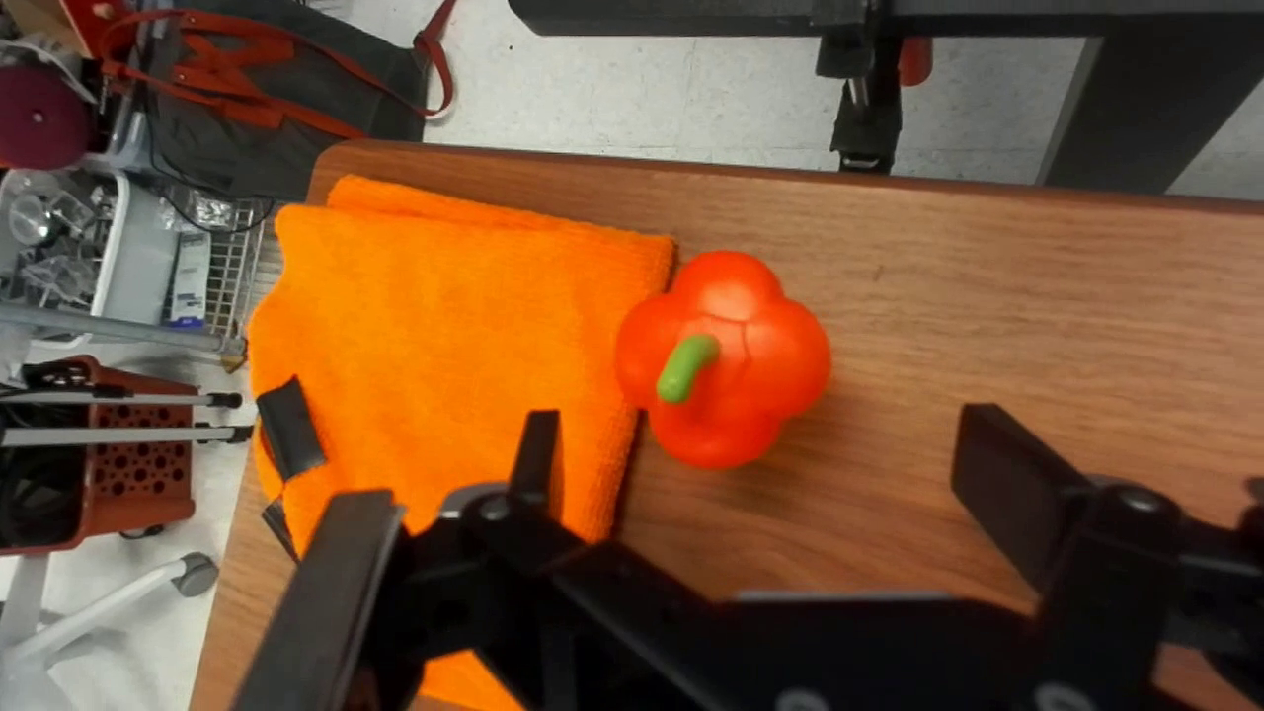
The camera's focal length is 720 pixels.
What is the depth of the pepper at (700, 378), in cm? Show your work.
Physical span ≈ 4.6 cm
Opposite edges: (651, 426), (787, 297)
Span in pixels = sqrt((787 - 651)^2 + (426 - 297)^2) = 187 px
Distance from the camera = focal length * physical span / span in pixels = 720 * 4.6 / 187 = 17.7 cm
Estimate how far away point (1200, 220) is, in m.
0.185
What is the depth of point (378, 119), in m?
1.204
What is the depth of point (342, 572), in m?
0.098
